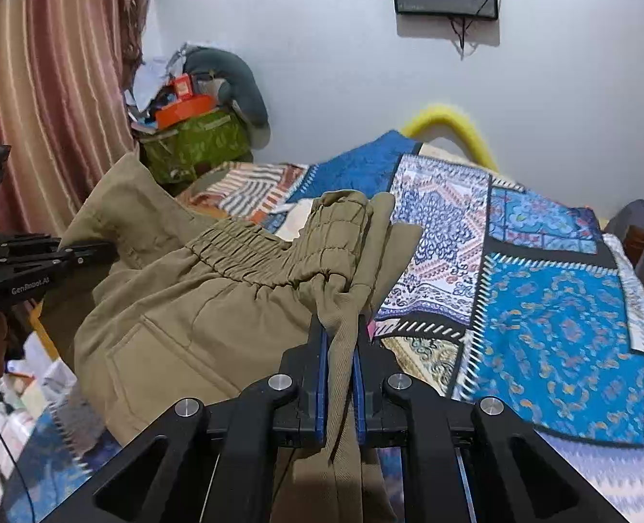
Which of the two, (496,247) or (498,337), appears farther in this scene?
(496,247)

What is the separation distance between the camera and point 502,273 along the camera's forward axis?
0.354 m

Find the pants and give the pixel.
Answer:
(188, 313)

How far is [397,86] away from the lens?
1.079 m

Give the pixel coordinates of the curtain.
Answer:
[44,77]

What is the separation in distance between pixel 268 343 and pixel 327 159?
144.5 centimetres

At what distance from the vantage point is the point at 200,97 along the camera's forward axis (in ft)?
3.838

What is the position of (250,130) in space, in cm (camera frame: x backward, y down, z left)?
(-152.3, -73.1, 40.9)

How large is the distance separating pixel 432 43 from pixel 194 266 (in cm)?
123.6

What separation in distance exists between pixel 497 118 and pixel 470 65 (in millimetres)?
248

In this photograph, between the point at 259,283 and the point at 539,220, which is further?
the point at 539,220

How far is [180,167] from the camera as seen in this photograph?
50.43 inches

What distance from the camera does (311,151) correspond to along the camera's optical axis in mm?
1466

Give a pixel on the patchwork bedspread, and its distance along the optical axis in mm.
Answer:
(550,318), 265 mm

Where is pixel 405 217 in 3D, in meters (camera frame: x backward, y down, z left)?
(-0.433, -0.066, -0.125)

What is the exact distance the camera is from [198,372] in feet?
0.427

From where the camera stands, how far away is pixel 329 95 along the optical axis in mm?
1235

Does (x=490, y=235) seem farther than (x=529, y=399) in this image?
Yes

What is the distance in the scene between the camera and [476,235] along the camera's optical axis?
40.3 cm

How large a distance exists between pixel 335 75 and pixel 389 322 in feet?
4.032

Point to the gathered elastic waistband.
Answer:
[270, 255]
